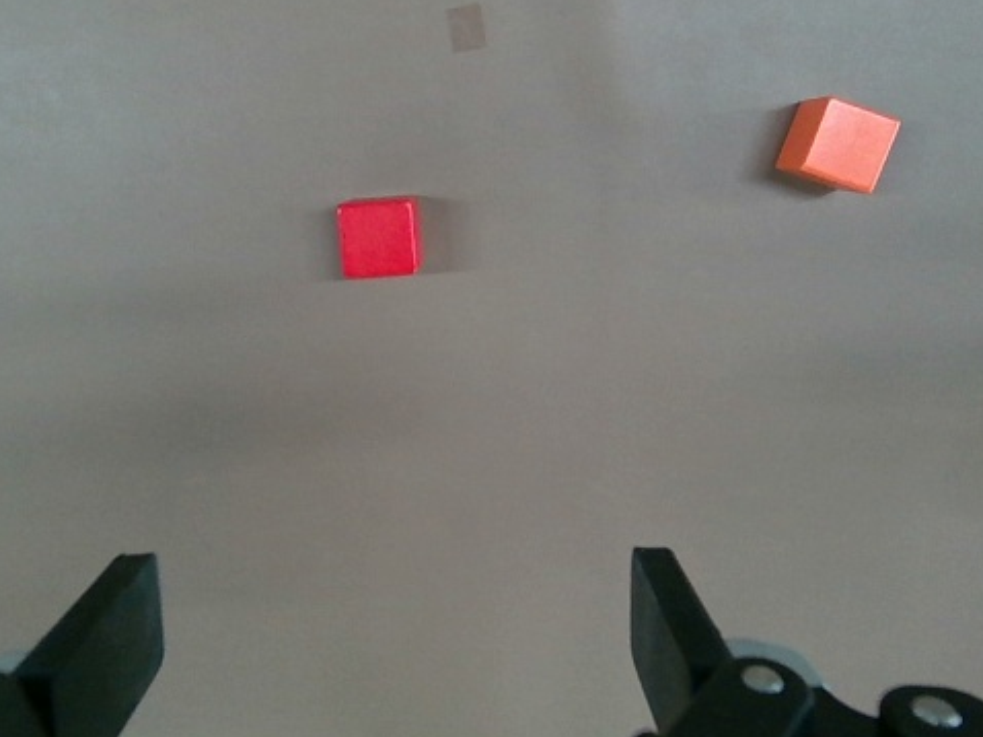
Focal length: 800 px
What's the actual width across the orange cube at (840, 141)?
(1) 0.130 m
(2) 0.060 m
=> 2
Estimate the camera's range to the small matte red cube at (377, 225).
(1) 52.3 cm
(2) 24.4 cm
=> 1
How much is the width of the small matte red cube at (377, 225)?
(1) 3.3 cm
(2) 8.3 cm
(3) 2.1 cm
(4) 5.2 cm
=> 4
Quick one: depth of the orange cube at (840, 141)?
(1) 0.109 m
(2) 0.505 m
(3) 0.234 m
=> 2
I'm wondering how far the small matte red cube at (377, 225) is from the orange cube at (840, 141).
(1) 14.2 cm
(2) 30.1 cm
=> 2
